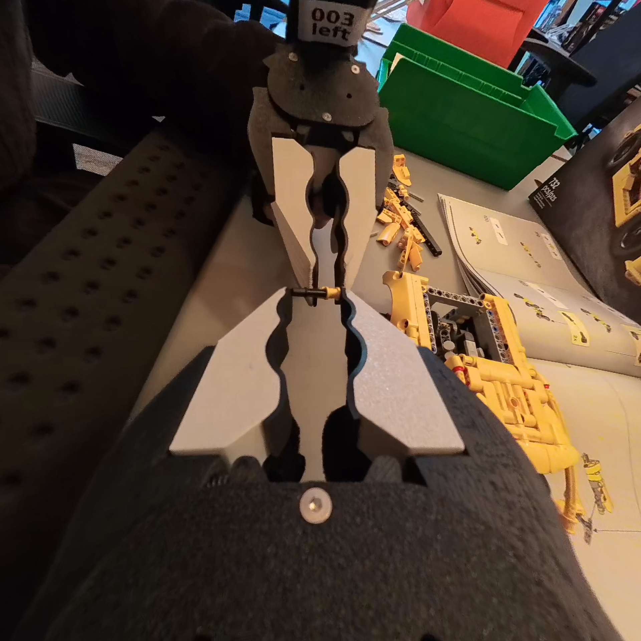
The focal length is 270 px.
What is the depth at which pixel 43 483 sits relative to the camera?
12.4 cm

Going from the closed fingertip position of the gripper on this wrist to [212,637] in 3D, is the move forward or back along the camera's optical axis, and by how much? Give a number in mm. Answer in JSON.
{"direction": "back", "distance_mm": 115}

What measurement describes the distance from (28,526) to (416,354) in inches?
7.06

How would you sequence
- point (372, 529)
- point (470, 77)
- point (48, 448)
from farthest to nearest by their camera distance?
point (470, 77) > point (48, 448) > point (372, 529)

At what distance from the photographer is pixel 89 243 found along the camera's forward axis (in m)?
0.190

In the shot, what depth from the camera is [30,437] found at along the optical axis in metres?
0.130

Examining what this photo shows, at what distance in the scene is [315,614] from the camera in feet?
0.125

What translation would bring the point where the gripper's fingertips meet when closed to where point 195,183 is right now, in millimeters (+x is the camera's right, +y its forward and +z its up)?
(-115, 97, 112)

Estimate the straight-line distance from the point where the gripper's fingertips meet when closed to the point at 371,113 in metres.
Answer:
0.125

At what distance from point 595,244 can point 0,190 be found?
639 mm

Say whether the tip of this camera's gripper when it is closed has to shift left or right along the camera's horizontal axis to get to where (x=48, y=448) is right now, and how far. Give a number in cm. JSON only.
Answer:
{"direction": "left", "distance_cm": 13.1}

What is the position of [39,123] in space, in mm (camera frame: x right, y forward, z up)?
(-298, 285, 209)

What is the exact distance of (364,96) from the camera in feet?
0.570

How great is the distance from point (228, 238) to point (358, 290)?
0.437ft

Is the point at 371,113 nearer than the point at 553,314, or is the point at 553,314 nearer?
the point at 371,113

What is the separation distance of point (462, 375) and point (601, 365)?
0.750ft

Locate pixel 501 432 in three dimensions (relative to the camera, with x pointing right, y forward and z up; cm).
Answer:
(4.5, 6.6, -2.8)

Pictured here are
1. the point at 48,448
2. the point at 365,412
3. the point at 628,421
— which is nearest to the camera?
the point at 365,412

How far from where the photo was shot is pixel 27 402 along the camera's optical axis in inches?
5.36

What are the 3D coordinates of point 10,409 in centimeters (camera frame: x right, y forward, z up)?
(-15.3, 13.3, -4.4)

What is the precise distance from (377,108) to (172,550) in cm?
22.7

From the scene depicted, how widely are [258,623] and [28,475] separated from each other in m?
0.155

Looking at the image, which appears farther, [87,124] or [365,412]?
[87,124]

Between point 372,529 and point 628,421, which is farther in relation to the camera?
point 628,421

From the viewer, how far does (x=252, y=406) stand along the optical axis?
0.073 meters

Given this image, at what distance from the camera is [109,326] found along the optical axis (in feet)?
0.544

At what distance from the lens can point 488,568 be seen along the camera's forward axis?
4.2 centimetres
